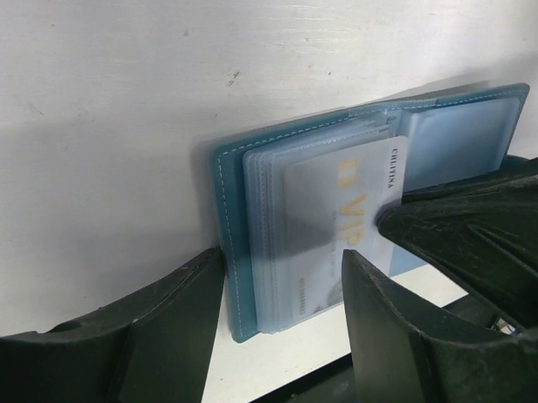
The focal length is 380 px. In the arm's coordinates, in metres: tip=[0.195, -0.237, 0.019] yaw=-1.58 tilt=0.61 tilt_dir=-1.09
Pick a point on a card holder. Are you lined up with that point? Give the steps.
Card holder: pixel (239, 182)
Going straight down, the gripper lands at: (280, 252)
Offset right in the image ≈ -0.011 m
Offset up in the image ≈ 0.032 m
Image right, in the arm's axes = (cos(yaw), sin(yaw)) = (cos(-1.58), sin(-1.58)) = (-0.009, -1.000)
Image up, in the arm's axes = (-sin(yaw), cos(yaw)) = (1.000, -0.009)
Move = offset right × image right + offset up × image up = -0.011 × (-0.009, -1.000) + 0.032 × (1.000, -0.009) = (0.032, 0.011) m
Target = tip + move = (0.195, -0.237) + (0.032, 0.011) = (0.227, -0.226) m
Distance to move = √(0.032² + 0.011²) = 0.034 m
Lined up (within 0.02 m)? 0.034 ≥ 0.02, so no
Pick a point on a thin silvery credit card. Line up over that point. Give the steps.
Thin silvery credit card: pixel (342, 184)
Going straight down, the gripper lands at: (280, 252)
Offset right in the image ≈ 0.028 m
Offset up in the image ≈ 0.023 m
Image right, in the arm's axes = (cos(yaw), sin(yaw)) = (cos(-1.58), sin(-1.58)) = (-0.009, -1.000)
Image up, in the arm's axes = (-sin(yaw), cos(yaw)) = (1.000, -0.009)
Move = offset right × image right + offset up × image up = 0.028 × (-0.009, -1.000) + 0.023 × (1.000, -0.009) = (0.023, -0.028) m
Target = tip + move = (0.195, -0.237) + (0.023, -0.028) = (0.218, -0.265) m
Distance to move = √(0.023² + (-0.028)²) = 0.036 m
Lined up before moving (within 0.02 m)? 0.036 ≥ 0.02, so no
